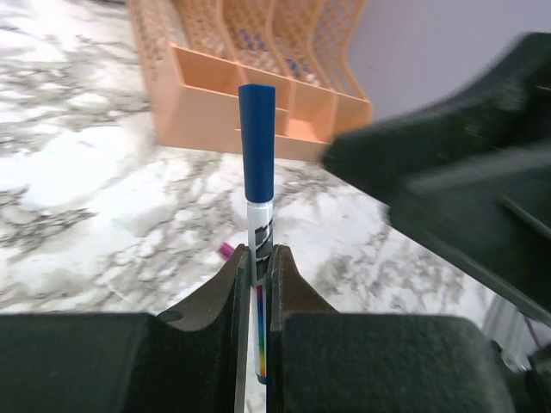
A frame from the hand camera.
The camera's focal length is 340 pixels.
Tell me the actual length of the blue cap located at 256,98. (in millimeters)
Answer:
41 millimetres
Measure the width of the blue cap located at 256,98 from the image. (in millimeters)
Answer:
11 millimetres
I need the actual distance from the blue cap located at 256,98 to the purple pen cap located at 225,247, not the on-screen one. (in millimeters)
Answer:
249 millimetres
